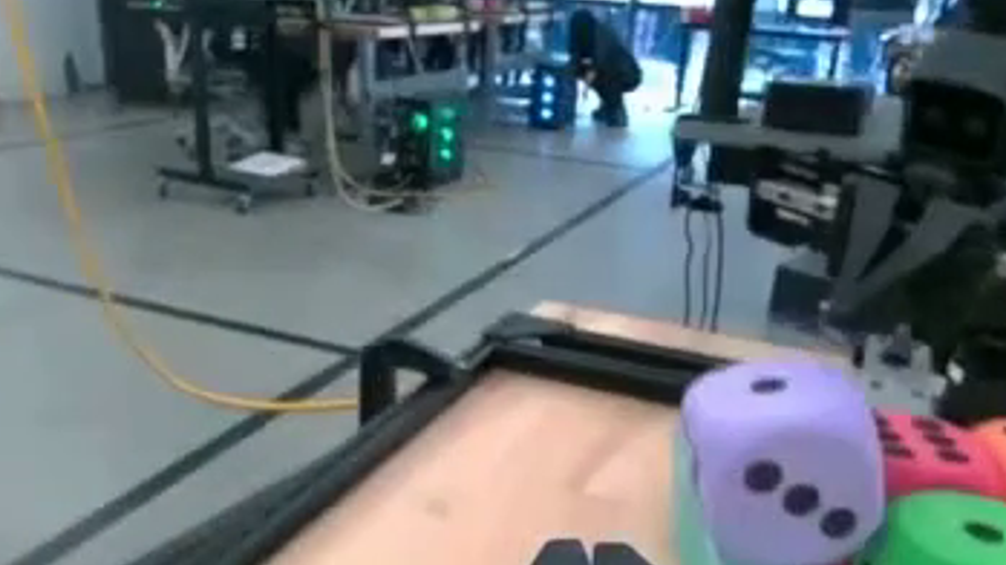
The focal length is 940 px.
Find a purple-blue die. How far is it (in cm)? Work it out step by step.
Location: (779, 433)
Opposite edges: (695, 480), (877, 450)
Size in the image = √((877 - 695)² + (480 - 450)²) = 184 px
Physical size ≈ 7.9 cm
Distance from the camera = focal length · physical size / size in the image = 940 · 7.9 / 184 = 40.4 cm
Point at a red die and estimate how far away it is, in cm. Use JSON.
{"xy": [935, 456], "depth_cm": 44.8}
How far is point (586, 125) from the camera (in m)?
5.948
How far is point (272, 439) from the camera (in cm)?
232.7
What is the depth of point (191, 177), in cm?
439.6
